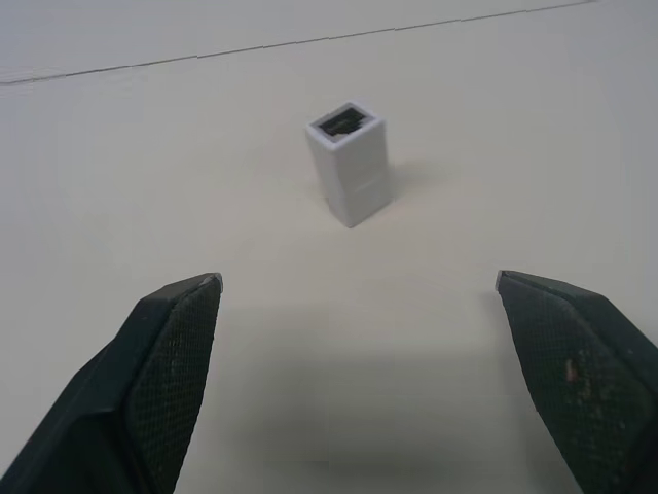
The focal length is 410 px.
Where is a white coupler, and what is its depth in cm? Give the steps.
Pixel: (351, 163)
Opposite edges: (318, 174), (387, 154)
Apparent span = sqrt((387 - 318)^2 + (174 - 154)^2) = 72 px
Actual span: about 2.3 cm
Depth = focal length * actual span / apparent span = 410 * 2.3 / 72 = 13.1 cm
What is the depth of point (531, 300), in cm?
8.5
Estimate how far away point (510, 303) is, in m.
0.095
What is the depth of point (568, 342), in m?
0.071
